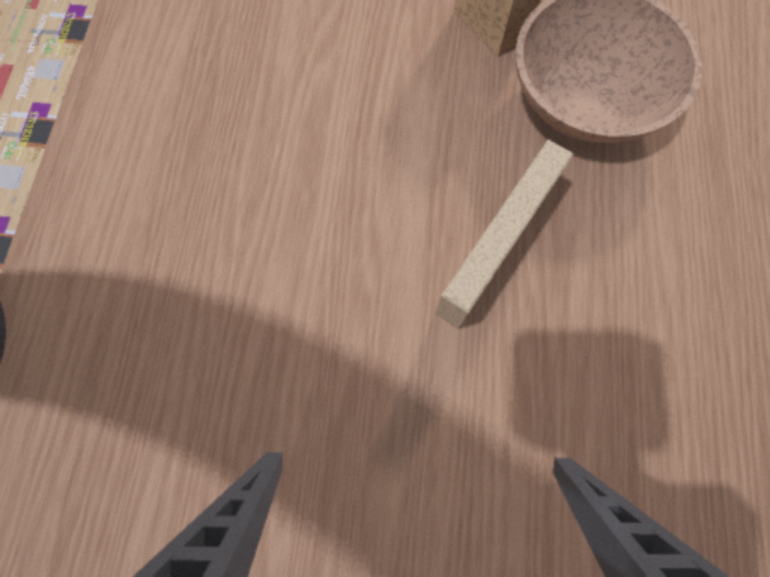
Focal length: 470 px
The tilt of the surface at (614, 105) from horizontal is 0 deg.
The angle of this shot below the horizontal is 74 deg.
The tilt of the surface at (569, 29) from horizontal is 54 deg.
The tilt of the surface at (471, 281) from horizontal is 0 deg.
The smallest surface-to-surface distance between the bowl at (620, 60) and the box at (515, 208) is 1.3 cm.
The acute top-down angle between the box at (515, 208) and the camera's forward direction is 39 deg.
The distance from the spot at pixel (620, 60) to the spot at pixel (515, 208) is 11.5 cm.
